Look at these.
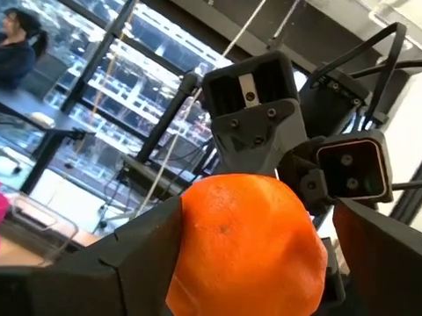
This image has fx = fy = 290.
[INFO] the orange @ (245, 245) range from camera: 0.092 m
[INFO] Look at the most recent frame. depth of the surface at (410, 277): 0.063 m
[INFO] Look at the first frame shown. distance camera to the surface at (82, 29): 2.967 m
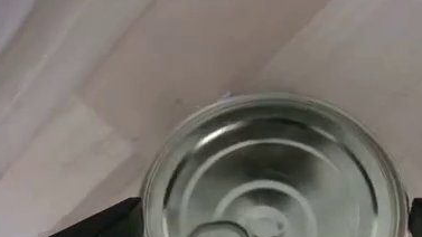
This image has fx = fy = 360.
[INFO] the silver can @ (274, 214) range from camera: 0.135 m
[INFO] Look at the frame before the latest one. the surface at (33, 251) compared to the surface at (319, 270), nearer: the surface at (319, 270)
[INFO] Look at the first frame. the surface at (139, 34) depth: 2.955 m
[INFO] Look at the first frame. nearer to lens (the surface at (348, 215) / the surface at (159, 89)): the surface at (348, 215)
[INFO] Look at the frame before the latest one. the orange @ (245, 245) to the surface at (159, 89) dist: 3.014 m
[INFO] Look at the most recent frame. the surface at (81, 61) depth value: 0.146 m
